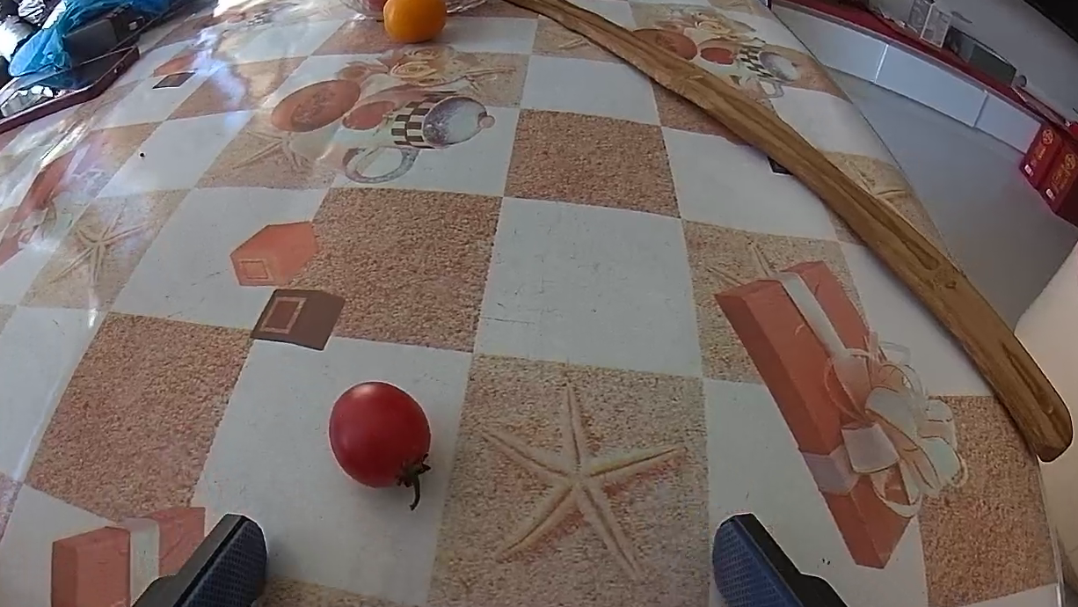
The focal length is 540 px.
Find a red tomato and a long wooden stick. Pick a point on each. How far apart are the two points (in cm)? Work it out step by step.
Red tomato: pixel (379, 434), depth ≈ 11.0 cm
Long wooden stick: pixel (790, 150), depth ≈ 18.3 cm
Gap across the image ≈ 17.7 cm
Depth gap = 18.3 - 11.0 = 7.3 cm
Distance = sqrt(gap across the image^2 + depth gap^2) = sqrt(17.7^2 + 7.3^2) = 19.1 cm
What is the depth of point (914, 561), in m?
0.101
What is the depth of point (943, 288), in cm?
13.8
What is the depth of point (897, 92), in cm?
138.1
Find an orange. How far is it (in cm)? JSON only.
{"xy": [414, 14], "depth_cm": 24.8}
